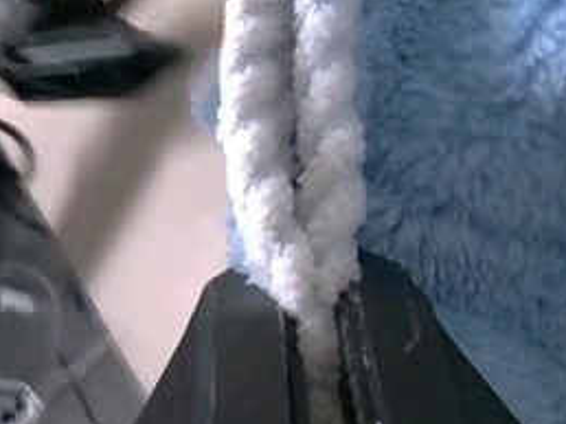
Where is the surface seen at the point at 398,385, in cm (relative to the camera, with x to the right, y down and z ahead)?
(0.9, 1.3, 6.8)

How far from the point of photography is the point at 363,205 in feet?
0.263

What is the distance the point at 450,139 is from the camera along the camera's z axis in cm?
9.4

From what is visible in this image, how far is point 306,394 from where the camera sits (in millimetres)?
69

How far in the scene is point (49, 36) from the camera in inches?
11.33

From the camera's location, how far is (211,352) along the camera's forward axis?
7.0 cm

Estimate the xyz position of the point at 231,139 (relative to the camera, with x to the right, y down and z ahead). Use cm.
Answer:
(-0.5, -0.7, 8.4)

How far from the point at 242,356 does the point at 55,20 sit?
26.6 centimetres

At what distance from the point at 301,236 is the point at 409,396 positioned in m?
0.018

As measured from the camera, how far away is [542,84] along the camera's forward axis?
9.2cm

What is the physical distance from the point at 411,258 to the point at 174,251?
0.763ft

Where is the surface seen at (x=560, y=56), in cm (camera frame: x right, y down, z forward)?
(2.8, -1.6, 9.1)

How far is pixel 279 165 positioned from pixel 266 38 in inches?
0.54

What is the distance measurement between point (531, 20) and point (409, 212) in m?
0.024

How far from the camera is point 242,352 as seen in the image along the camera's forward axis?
7.0cm

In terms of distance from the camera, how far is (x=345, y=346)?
0.073 meters

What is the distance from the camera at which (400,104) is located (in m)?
0.095

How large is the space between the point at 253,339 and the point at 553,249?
3.8 cm
